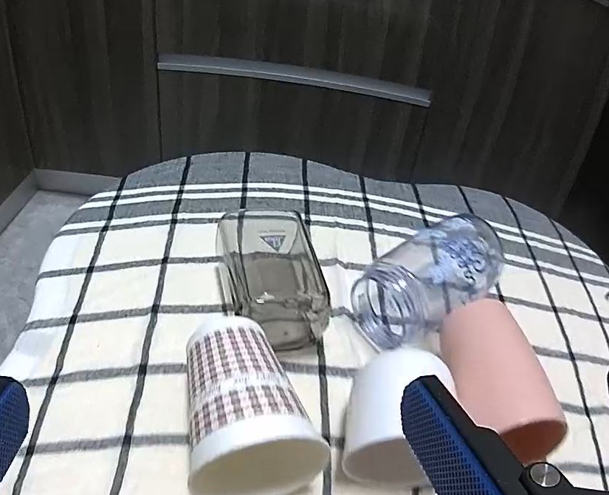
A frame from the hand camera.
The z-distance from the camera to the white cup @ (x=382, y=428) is 0.212m.
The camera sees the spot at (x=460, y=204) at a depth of 0.491m.
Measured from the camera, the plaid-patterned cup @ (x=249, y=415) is 0.201m away.
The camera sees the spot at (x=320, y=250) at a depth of 0.400m.
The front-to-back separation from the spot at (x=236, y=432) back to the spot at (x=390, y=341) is 0.122m.
